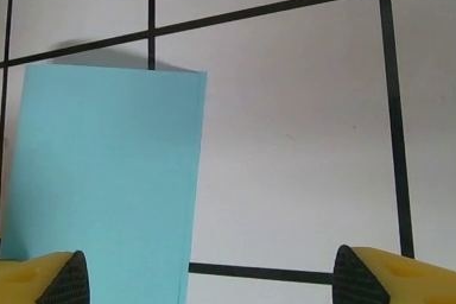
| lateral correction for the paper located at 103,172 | Left. |
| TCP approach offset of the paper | 103 millimetres. |
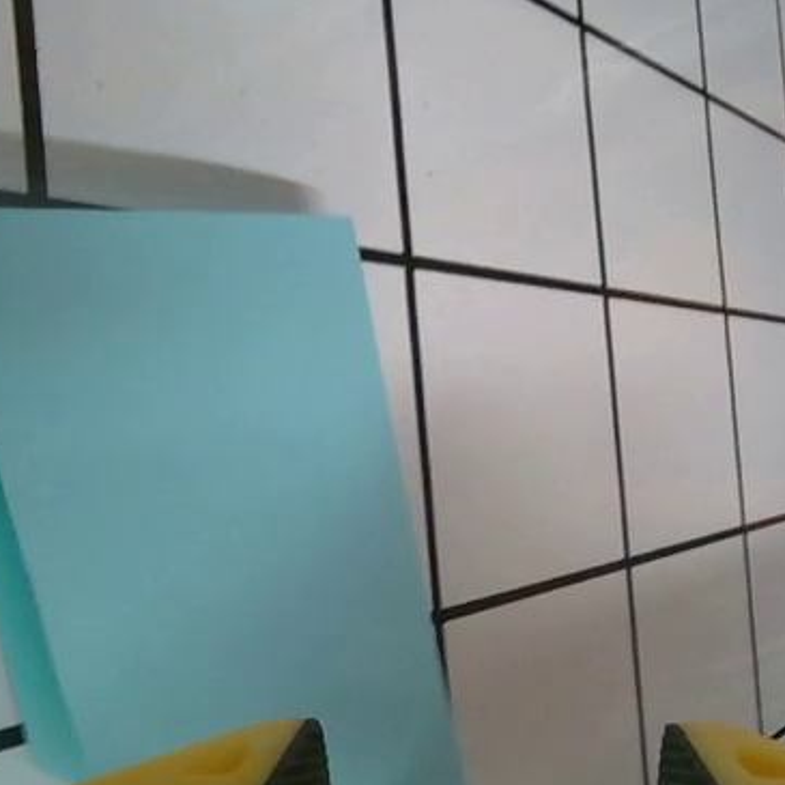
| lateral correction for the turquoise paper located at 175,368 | Left. |
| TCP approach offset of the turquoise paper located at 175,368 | 96 millimetres. |
